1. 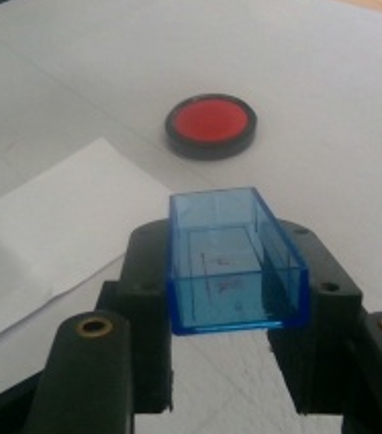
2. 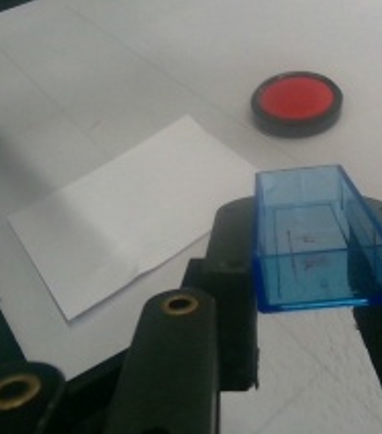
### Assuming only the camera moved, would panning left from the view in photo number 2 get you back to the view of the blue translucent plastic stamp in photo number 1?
no

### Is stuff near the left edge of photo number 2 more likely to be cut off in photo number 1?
yes

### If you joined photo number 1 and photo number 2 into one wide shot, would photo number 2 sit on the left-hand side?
yes

